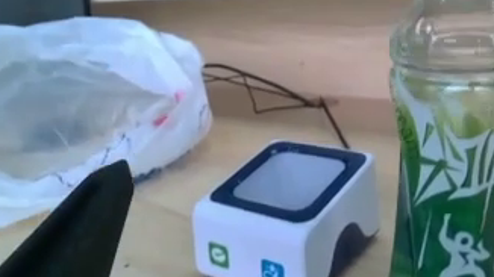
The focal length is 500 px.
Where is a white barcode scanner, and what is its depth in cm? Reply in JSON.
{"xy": [285, 221], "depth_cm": 31.4}
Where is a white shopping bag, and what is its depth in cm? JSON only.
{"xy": [43, 111], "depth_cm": 66.6}
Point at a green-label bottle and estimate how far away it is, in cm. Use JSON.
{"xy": [462, 150], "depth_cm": 21.5}
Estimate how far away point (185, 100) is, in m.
0.559
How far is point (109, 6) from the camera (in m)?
0.829
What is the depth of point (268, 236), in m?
0.314
